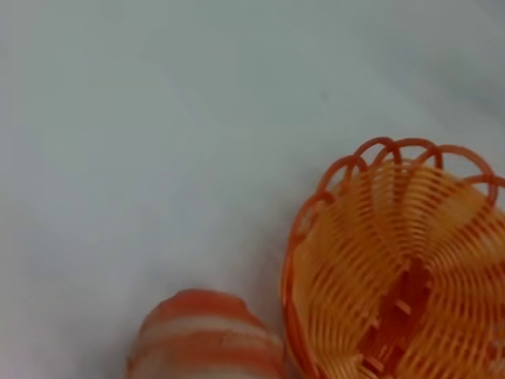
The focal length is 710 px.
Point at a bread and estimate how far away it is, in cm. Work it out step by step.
Position in the image: (207, 345)
Edges: (137, 339), (277, 339)
Span in pixels = 277 - 137 = 140 px
Real span ≈ 5.1 cm
Depth = focal length * real span / span in pixels = 710 * 5.1 / 140 = 25.9 cm
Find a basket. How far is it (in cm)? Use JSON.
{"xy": [442, 226], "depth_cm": 35.8}
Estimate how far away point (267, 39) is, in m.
0.459
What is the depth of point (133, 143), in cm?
35.0
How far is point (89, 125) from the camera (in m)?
0.348
